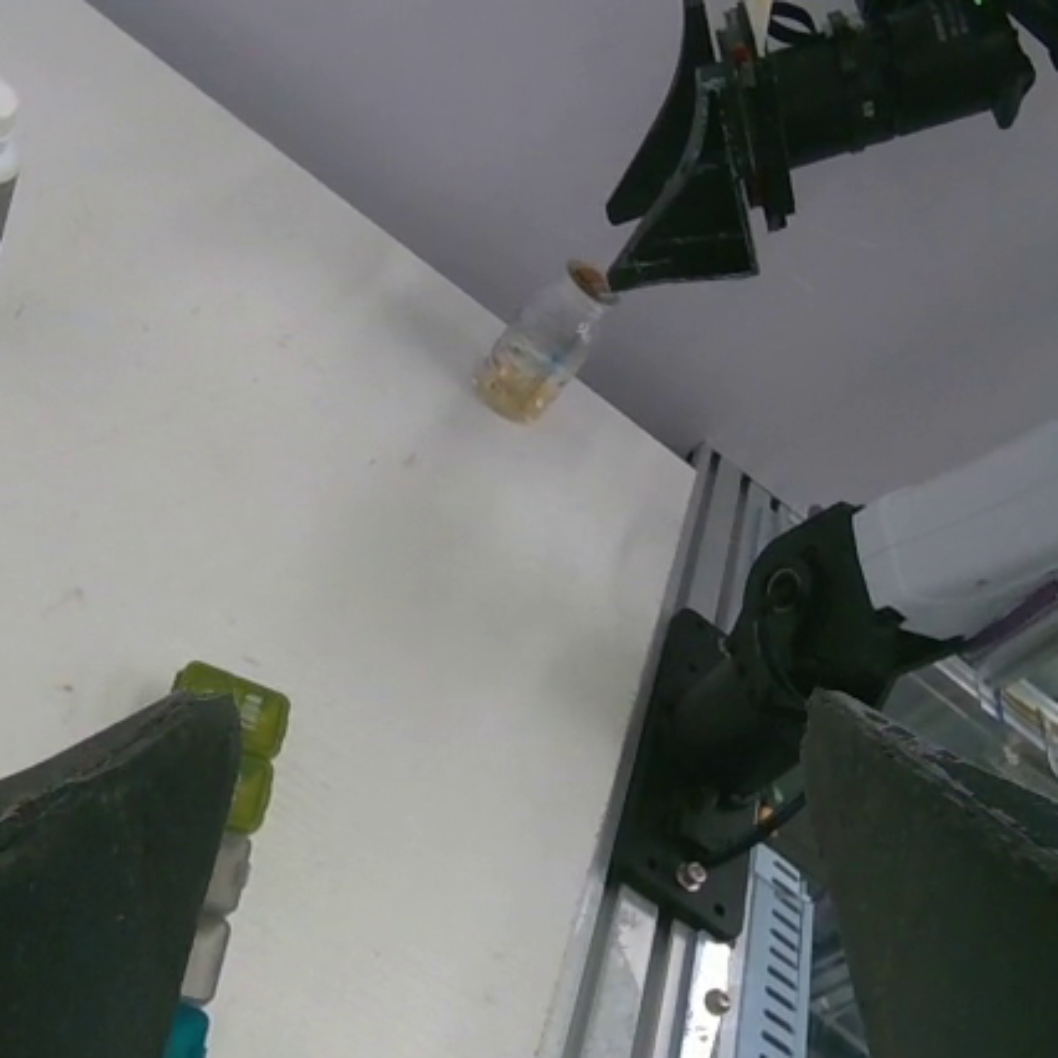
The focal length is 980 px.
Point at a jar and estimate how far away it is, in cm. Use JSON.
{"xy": [530, 368], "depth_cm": 58.5}
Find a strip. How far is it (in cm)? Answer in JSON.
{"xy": [254, 788], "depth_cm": 32.8}
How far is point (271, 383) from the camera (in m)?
0.501
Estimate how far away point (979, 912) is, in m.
0.089
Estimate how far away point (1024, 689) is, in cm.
78.3
